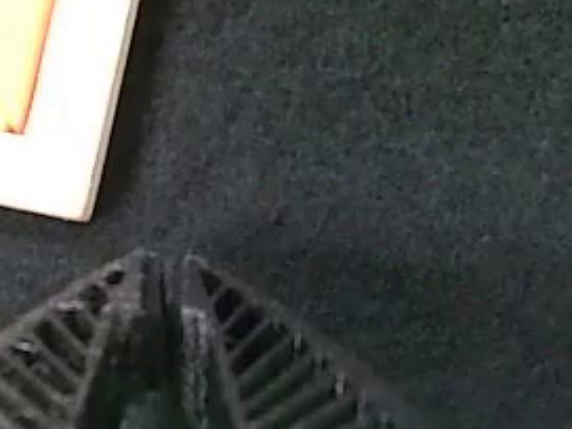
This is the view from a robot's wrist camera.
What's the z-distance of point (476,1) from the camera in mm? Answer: approximately 141 millimetres
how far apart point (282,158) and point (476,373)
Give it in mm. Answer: approximately 41 millimetres
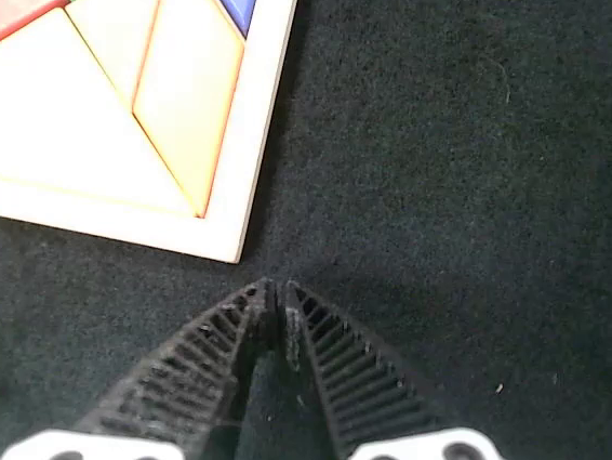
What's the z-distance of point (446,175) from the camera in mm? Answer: approximately 140 millimetres
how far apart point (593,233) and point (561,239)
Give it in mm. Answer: approximately 9 millimetres
